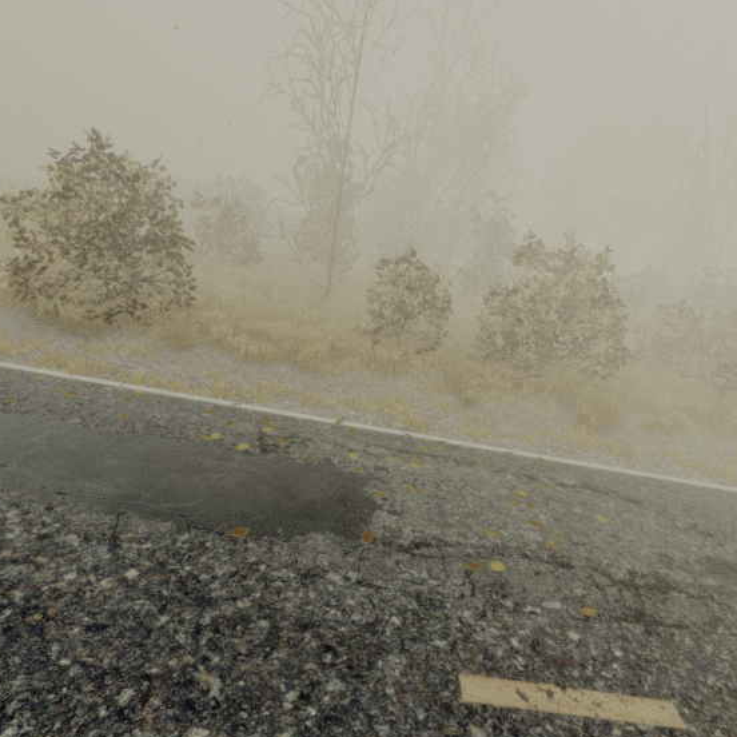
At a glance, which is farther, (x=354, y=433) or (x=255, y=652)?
(x=354, y=433)

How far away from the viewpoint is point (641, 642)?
319 cm

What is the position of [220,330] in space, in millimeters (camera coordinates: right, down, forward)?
(-2926, -741, 8665)

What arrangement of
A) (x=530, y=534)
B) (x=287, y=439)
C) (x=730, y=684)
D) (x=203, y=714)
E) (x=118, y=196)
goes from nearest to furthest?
(x=203, y=714), (x=730, y=684), (x=530, y=534), (x=287, y=439), (x=118, y=196)

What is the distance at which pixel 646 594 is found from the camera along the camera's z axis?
370 centimetres

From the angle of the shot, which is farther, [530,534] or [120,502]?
[530,534]

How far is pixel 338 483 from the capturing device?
455cm

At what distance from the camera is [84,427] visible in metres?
4.76

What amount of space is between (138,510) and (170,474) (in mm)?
573

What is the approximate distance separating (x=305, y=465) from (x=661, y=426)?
25.1 feet

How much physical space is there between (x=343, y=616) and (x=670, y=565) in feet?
11.3

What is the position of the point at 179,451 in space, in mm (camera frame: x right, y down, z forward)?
(-2015, 902, 4629)

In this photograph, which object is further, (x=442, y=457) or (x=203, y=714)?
(x=442, y=457)

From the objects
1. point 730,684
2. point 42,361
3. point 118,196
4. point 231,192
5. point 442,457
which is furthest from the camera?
point 231,192

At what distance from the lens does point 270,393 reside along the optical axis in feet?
22.9

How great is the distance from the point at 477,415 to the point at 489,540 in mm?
3418

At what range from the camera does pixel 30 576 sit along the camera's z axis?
2929 millimetres

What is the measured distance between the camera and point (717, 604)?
373 centimetres

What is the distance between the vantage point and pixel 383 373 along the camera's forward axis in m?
8.80

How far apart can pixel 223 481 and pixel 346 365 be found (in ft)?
14.3

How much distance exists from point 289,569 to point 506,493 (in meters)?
2.79

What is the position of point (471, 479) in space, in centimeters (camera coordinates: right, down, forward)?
(127, 137, 512)

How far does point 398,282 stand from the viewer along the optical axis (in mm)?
10114
